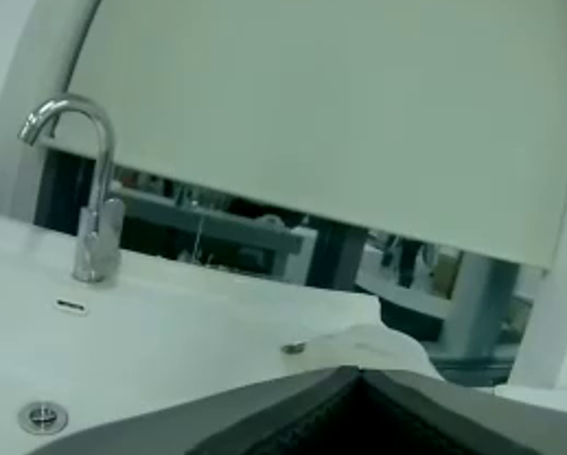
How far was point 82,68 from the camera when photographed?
65.4 centimetres

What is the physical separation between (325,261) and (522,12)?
1.062m

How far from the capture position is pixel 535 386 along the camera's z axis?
0.905m

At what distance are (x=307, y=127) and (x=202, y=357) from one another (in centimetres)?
53.7

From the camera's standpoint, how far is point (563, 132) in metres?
0.876

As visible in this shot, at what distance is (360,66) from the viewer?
0.741 meters

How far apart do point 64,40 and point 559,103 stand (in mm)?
1453

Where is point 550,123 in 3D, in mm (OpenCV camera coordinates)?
(897, -356, 861)

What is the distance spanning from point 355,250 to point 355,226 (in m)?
0.080

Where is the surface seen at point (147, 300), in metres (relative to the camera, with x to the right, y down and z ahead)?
(-0.206, 0.110, 0.495)

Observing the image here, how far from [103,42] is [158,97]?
0.183 m

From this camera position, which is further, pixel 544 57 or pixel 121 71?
pixel 544 57

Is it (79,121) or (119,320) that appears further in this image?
(79,121)

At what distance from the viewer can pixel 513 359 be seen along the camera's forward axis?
4.259 ft

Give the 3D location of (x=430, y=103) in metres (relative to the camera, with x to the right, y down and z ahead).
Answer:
(0.383, -0.333, 0.783)

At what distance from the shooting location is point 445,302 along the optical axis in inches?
59.08

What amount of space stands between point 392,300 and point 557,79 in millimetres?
1189

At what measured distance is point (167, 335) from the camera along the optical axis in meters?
0.451

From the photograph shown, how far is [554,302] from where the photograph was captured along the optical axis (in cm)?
90.4

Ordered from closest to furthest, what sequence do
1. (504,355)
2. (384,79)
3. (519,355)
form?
(384,79), (519,355), (504,355)

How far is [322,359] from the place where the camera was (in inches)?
14.10

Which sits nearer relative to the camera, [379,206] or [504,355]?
[379,206]

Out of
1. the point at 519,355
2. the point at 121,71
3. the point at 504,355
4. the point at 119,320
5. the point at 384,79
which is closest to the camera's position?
the point at 119,320
